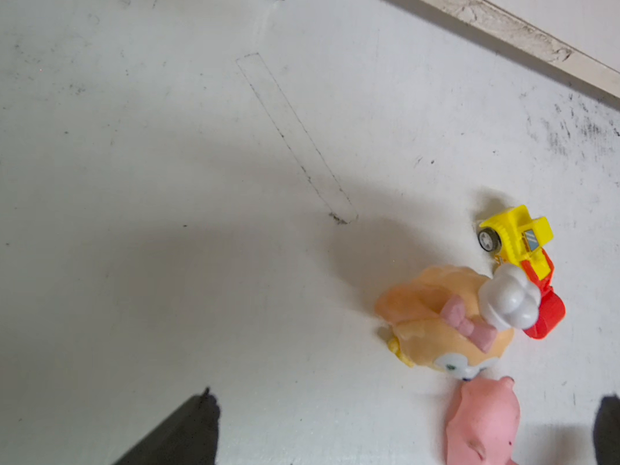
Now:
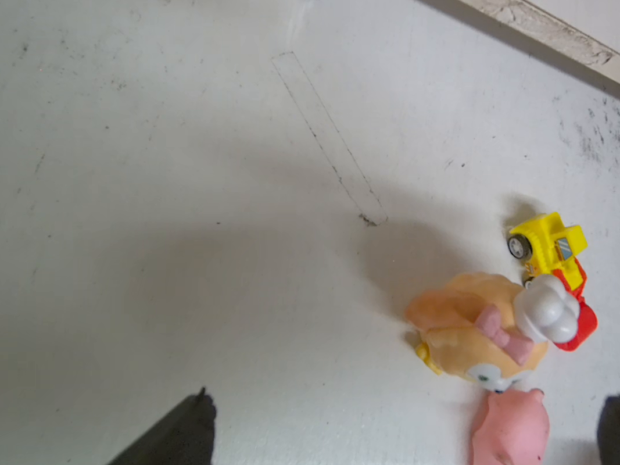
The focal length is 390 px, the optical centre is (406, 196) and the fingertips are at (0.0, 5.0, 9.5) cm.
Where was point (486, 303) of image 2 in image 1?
[451, 294]
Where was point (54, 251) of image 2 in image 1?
[15, 258]
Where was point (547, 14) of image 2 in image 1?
[506, 13]
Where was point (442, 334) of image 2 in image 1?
[410, 326]
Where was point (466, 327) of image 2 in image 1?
[432, 318]
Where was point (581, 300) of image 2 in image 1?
[549, 289]
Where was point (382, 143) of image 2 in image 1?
[350, 142]
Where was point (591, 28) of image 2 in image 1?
[549, 26]
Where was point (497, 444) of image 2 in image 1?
[469, 432]
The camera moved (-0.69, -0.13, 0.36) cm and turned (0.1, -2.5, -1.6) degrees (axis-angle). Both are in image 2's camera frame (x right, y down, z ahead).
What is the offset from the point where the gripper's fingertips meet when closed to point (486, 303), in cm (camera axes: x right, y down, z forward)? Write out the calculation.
Same point in image 1: (451, 294)
Lens distortion: small
Without the rotation = (451, 294) rotated by (-0.1, 2.5, 1.6) degrees = (466, 297)
Disparity in x = 466 - 486 = -20 px
Pixels from centre = 466 - 406 = 60 px
Depth = (focal length · move right - pixels from centre · move ahead) / disparity = (390 · (-0.69) - 60 · 0.36) / (-20) = (-269.1 - 21.6) / (-20) = -290.7 / (-20) = 14.5 cm
Right of the camera ≈ 3.0 cm
Down from the camera ≈ 3.8 cm
From the fingertips = (right, down, depth) - fingertips = (3.0, 3.8, 14.5) - (0.0, 5.0, 9.5) = (3.0, -1.2, 5.0) cm
Is that point where the fingertips would close? no
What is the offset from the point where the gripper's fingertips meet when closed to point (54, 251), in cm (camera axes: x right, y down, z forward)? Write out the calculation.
Same point in image 1: (15, 258)
Lens distortion: small
Without the rotation = (15, 258) rotated by (-0.1, 2.5, 1.6) degrees = (46, 246)
Disparity in x = 46 - 54 = -8 px, too small to triangulate
Depth by eye ≈ 13.5 cm
Right of the camera = (x - centre x) · depth / focal length = (54 - 406) · 13.5 / 390 = -12.2 cm
Down from the camera = (y - centre y) · depth / focal length = (251 - 196) · 13.5 / 390 = 1.9 cm
From the fingertips = (right, down, depth) - fingertips = (-12.2, 1.9, 13.5) - (0.0, 5.0, 9.5) = (-12.2, -3.1, 4.0) cm
Is that point where the fingertips would close? no
